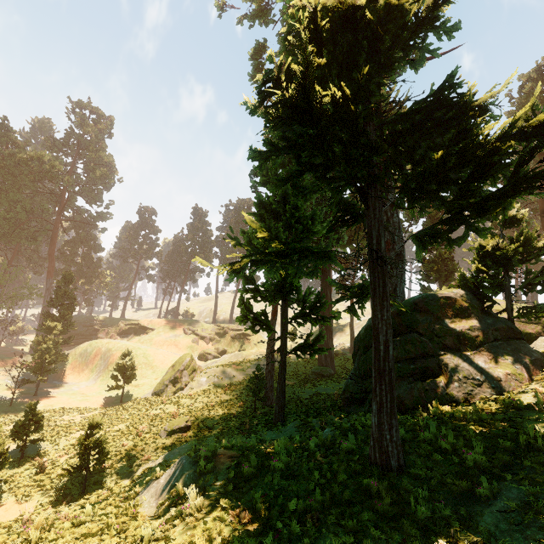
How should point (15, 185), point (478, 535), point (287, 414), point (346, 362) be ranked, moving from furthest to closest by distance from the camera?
point (15, 185)
point (346, 362)
point (287, 414)
point (478, 535)

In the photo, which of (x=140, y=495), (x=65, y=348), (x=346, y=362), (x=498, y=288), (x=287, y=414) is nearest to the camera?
(x=140, y=495)

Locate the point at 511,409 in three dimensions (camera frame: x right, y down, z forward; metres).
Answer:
(7.32, 4.20, 8.32)

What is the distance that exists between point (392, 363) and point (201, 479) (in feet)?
20.1

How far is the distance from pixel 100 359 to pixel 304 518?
49477 millimetres

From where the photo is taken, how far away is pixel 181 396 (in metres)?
28.2

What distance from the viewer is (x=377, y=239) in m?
7.72

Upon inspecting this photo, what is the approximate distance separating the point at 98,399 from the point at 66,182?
4122 centimetres

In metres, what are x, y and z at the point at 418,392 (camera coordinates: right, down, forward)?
(6.64, 5.45, 12.32)

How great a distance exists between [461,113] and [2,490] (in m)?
26.9

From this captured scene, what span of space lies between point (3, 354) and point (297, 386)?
182ft

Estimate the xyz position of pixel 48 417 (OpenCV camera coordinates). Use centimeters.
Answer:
(-2210, 1439, 2684)

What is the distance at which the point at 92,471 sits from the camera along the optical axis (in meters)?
15.6

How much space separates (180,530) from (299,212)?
1681cm

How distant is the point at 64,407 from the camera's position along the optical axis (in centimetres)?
2973

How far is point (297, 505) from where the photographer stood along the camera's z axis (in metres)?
5.32

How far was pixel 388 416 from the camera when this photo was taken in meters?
6.68

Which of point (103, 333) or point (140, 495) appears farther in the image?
point (103, 333)

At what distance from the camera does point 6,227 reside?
151ft

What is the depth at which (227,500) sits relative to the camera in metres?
6.48

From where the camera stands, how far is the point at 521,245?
42.7ft

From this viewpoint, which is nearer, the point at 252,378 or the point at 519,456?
the point at 519,456

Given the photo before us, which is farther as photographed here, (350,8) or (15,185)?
(15,185)
